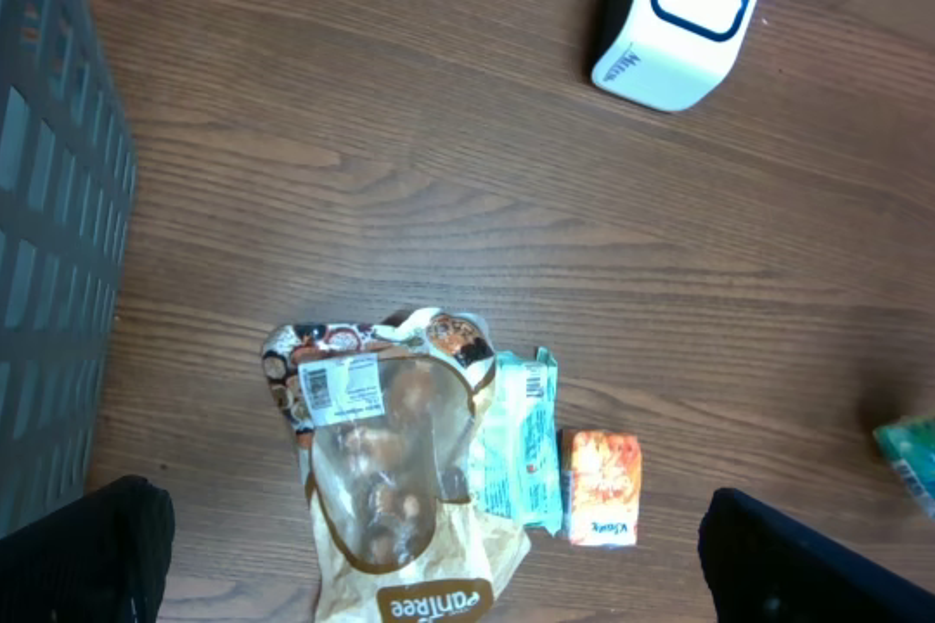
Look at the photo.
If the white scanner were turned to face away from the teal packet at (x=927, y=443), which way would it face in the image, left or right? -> Left.
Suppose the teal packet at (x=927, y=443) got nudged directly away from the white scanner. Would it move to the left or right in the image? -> Right.
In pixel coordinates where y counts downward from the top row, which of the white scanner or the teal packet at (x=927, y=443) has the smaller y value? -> The white scanner.
